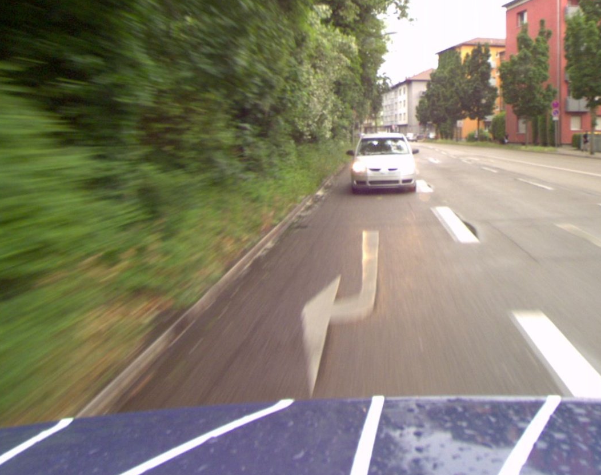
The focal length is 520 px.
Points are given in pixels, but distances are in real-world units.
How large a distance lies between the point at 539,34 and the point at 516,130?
1024 centimetres

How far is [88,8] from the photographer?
4.64 meters

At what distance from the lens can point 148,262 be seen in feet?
16.1

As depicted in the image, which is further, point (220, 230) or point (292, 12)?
point (292, 12)

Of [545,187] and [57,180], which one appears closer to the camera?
[57,180]

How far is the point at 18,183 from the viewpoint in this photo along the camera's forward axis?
10.4 ft

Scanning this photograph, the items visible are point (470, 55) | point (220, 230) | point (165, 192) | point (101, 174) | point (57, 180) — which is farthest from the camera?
point (470, 55)

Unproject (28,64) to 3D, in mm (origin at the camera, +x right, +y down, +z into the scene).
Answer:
(-2281, -1503, 4648)

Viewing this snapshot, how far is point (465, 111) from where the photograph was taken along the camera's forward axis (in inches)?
2546

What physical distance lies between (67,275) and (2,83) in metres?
2.99

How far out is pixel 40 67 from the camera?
4569 millimetres

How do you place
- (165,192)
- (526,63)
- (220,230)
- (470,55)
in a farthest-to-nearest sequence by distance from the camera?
1. (470,55)
2. (526,63)
3. (220,230)
4. (165,192)

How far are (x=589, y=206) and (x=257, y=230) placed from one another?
707 centimetres

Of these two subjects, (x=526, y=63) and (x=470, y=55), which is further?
(x=470, y=55)

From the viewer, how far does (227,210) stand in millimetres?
8101

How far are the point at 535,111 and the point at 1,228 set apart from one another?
46.6 meters

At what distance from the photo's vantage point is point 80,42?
184 inches

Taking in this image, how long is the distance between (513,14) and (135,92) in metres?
54.9

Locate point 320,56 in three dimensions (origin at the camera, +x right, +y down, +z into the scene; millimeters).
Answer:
(623, -5141, 14258)

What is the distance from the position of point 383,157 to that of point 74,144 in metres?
10.1

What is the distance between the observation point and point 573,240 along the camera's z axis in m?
7.35

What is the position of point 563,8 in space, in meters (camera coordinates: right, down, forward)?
(23.55, -20.21, 40.77)

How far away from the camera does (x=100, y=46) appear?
4.67 metres
